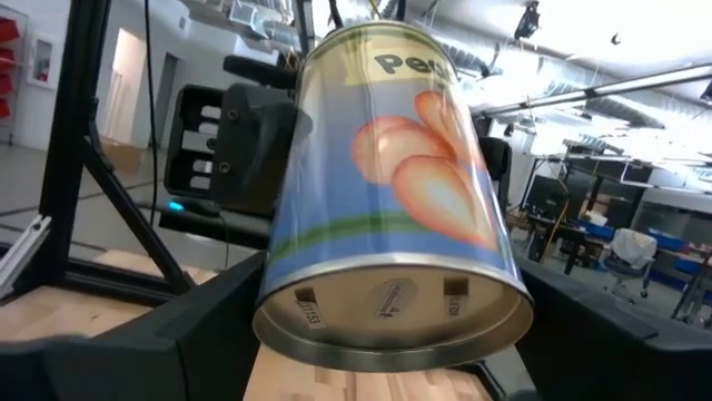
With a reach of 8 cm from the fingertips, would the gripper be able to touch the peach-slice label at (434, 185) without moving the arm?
yes
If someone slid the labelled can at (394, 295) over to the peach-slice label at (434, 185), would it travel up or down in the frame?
up
